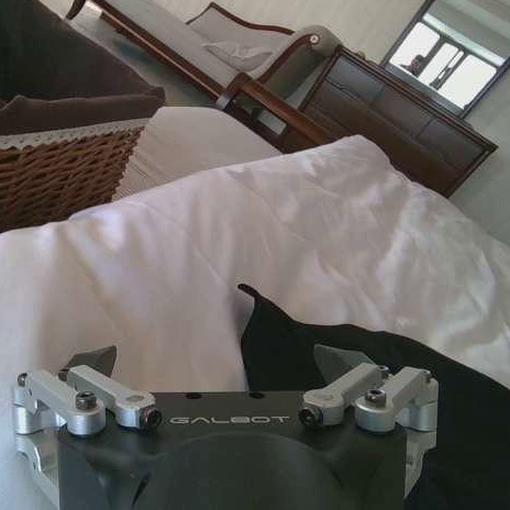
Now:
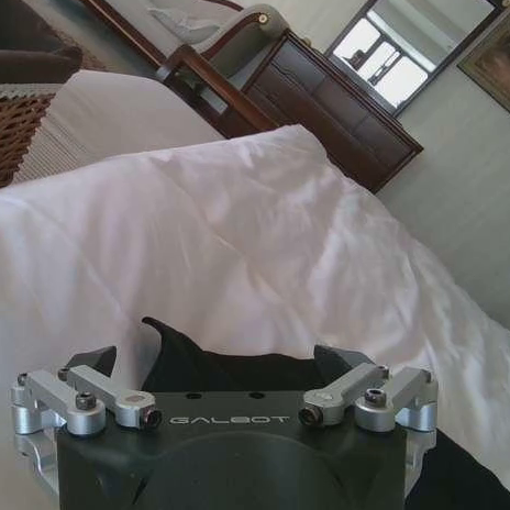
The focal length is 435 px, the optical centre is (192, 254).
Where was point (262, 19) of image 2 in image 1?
[313, 39]
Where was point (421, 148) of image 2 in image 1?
[495, 147]
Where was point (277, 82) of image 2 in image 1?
[334, 98]
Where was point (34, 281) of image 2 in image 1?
[159, 257]
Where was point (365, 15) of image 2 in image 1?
[421, 20]
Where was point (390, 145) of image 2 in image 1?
[460, 147]
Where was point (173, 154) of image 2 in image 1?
[245, 167]
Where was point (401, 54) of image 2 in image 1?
[466, 53]
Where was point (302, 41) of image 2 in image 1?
[356, 55]
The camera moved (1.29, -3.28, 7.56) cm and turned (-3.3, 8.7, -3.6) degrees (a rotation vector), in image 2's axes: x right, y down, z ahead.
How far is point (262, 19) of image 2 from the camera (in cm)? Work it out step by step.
Match in image 1: (313, 39)
Lens distortion: small
Without the rotation = (313, 39) rotated by (3.3, -8.7, 3.6) degrees = (261, 21)
Disparity in y = 21 − 19 = 2 px, too small to triangulate
Depth by eye ≈ 247.7 cm
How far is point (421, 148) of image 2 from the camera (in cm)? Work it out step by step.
Match in image 1: (495, 147)
Lens distortion: small
Without the rotation = (495, 147) rotated by (3.3, -8.7, 3.6) degrees = (415, 147)
Disparity in x = 415 − 421 = -6 px, too small to triangulate
Depth by eye ≈ 263.9 cm
